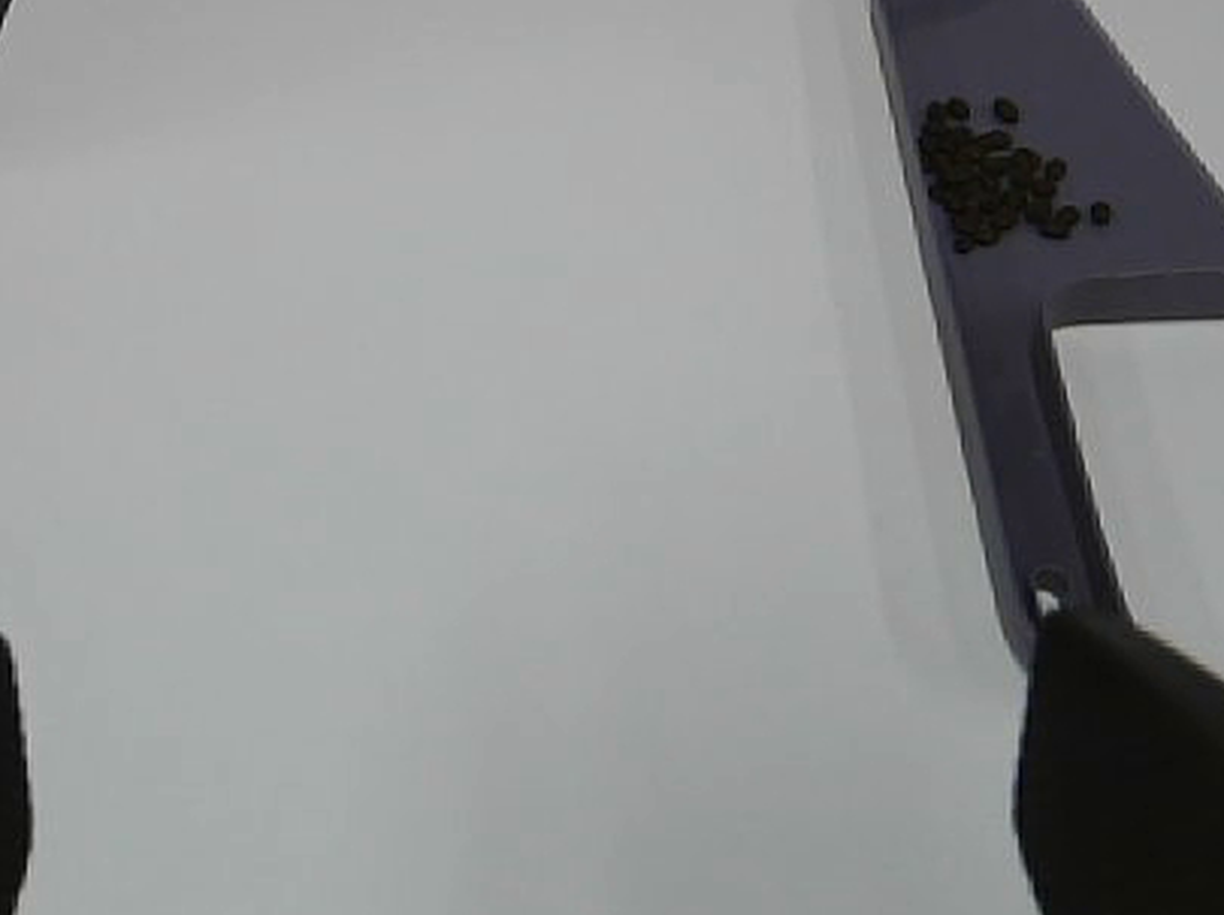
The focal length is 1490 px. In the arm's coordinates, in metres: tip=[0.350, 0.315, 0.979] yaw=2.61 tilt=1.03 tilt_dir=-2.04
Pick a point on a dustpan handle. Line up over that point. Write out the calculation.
Dustpan handle: at (1056, 517)
Going straight down, the gripper lands: below the image
Gap right in the image: about 0.133 m
Gap up in the image: about 0.169 m
Image right, in the arm's axes = (cos(yaw), sin(yaw)) = (cos(2.61), sin(2.61)) = (-0.862, 0.507)
Image up, in the arm's axes = (-sin(yaw), cos(yaw)) = (-0.507, -0.862)
Move = gap right * image right + gap up * image up = 0.133 * (-0.862, 0.507) + 0.169 * (-0.507, -0.862) = (-0.200, -0.078) m
Goal = tip + move = (0.350, 0.315) + (-0.200, -0.078) = (0.150, 0.237) m
Distance to move = sqrt((-0.200)^2 + (-0.078)^2) = 0.215 m
Lined up already (within 0.02 m)? 0.215 >= 0.02, so no
